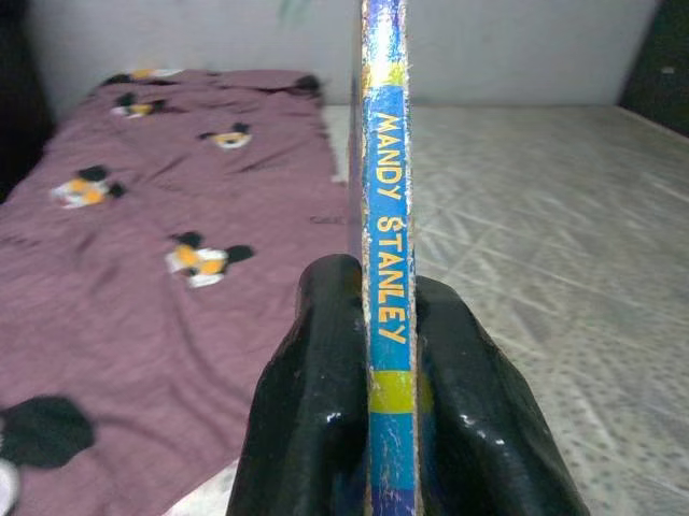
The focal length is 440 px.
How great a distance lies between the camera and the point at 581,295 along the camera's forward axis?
0.68 m

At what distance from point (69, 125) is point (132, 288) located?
64.7 cm

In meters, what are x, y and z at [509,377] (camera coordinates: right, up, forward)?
(0.023, -0.018, 0.064)

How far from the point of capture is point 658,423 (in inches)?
19.53

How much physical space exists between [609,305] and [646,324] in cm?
5.2

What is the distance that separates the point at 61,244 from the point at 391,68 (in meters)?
0.74

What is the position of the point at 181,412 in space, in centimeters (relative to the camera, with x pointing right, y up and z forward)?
(-17.3, -15.8, 44.7)

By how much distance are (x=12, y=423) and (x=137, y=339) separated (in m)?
0.14

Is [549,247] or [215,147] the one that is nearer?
[549,247]

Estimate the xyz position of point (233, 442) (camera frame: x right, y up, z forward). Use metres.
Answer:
(-0.114, -0.179, 0.424)

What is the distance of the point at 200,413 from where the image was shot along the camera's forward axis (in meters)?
0.45

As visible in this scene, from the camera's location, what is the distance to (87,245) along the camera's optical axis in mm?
666

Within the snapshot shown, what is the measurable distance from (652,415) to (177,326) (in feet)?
1.88

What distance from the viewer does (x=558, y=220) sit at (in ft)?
2.83

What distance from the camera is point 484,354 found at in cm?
6.5

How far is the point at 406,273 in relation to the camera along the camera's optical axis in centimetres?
6.7

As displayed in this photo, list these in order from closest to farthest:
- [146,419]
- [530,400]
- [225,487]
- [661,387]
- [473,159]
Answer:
[530,400] → [225,487] → [146,419] → [661,387] → [473,159]

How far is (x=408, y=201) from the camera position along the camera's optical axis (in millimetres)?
69

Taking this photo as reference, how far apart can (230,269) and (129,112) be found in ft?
2.20

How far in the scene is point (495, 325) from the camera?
2.005 ft

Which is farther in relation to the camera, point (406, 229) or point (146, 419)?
point (146, 419)

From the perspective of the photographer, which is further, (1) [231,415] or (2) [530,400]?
(1) [231,415]

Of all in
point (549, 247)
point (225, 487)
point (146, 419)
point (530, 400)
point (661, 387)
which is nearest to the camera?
point (530, 400)
